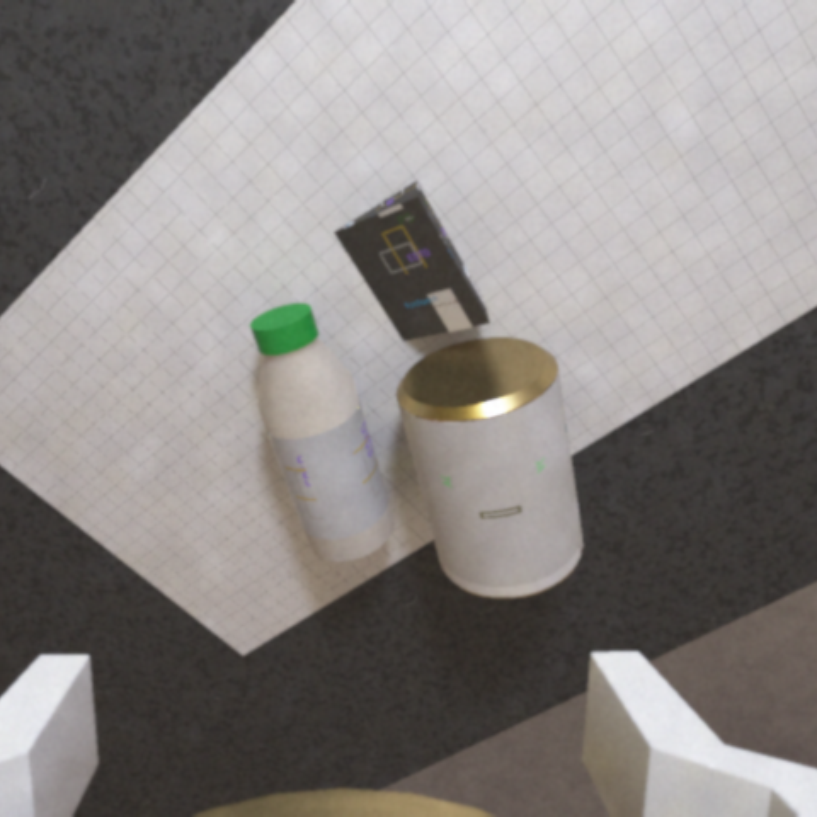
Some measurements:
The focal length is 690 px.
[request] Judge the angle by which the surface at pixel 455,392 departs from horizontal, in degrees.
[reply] 90°.
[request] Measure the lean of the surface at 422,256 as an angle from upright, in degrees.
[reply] 54°.
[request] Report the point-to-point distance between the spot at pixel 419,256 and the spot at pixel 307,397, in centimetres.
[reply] 8.1 cm.
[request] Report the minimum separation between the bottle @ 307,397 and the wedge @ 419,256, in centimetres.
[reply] 3.0 cm.
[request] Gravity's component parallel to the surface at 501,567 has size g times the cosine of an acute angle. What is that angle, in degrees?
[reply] 82°.
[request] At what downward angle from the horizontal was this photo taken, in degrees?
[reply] 61°.
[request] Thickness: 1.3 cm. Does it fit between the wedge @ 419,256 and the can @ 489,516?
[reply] No.
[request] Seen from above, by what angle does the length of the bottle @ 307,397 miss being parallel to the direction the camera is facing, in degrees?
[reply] 12°.
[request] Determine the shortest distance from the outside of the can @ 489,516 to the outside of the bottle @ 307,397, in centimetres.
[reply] 2.1 cm.
